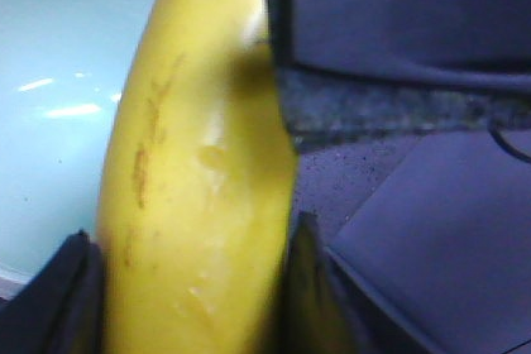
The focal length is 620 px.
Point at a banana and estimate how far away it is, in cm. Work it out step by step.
Location: (199, 175)
Opposite edges: (105, 159), (294, 182)
Size in the image = sqrt((294 - 105)**2 + (182 - 159)**2) = 190 px
Physical size ~ 3.6 cm
Depth = focal length * physical size / size in the image = 620 * 3.6 / 190 = 11.7 cm
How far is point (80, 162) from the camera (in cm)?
38.6
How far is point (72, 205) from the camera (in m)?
0.365
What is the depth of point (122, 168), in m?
0.115
